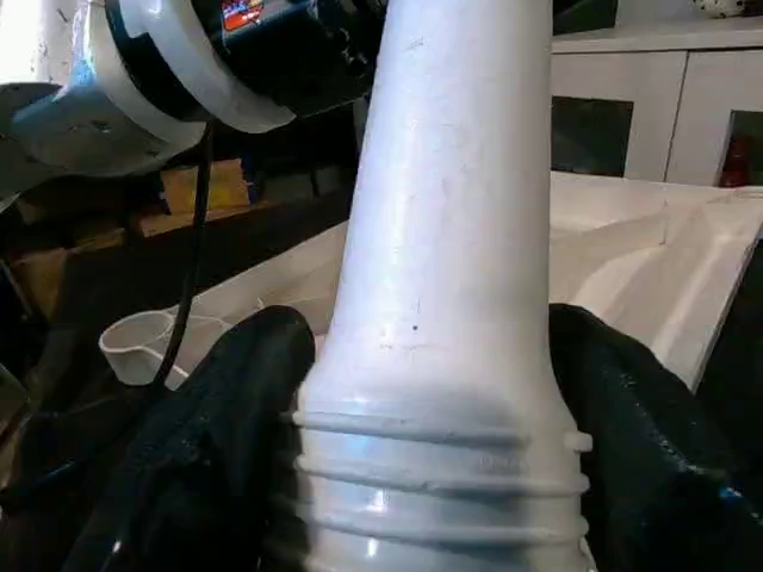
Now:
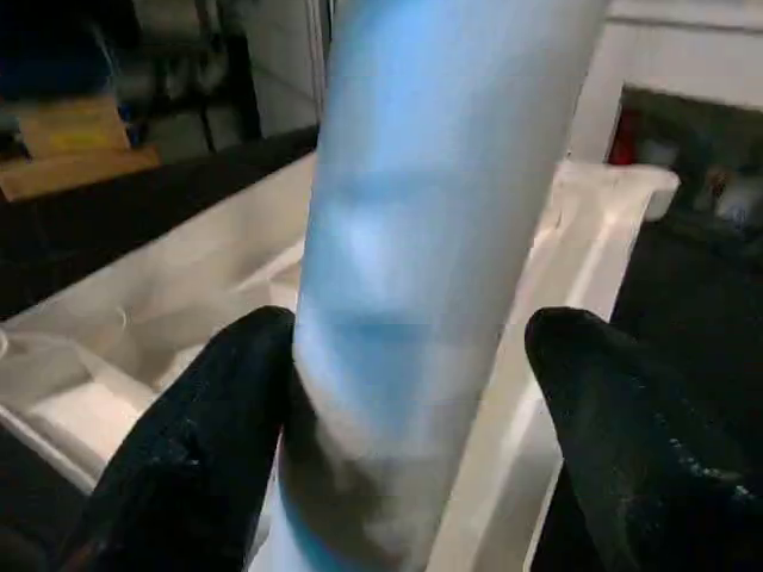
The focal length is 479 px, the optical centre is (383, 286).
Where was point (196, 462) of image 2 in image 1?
on the gripper
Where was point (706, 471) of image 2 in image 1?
on the gripper
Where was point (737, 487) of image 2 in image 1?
on the gripper
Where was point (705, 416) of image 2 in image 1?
on the gripper
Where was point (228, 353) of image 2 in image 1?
on the gripper
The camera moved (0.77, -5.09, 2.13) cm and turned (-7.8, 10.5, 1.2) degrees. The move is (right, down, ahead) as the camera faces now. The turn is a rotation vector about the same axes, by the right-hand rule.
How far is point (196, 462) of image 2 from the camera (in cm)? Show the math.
Same point in image 1: it moves with the camera, so can't triangulate
Estimated depth ≈ 6.0 cm
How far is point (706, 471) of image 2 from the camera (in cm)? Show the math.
Same point in image 1: it moves with the camera, so can't triangulate
Estimated depth ≈ 5.8 cm
